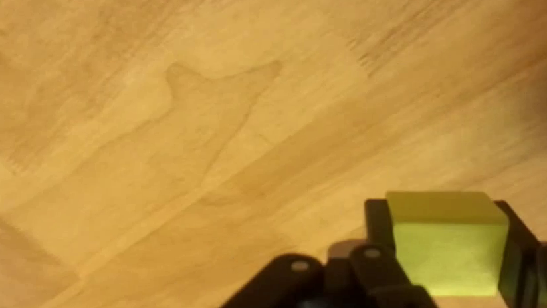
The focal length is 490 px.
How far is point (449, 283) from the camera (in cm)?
15.4
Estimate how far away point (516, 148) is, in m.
0.273
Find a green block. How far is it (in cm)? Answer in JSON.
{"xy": [448, 224], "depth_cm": 14.5}
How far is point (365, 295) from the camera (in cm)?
10.5
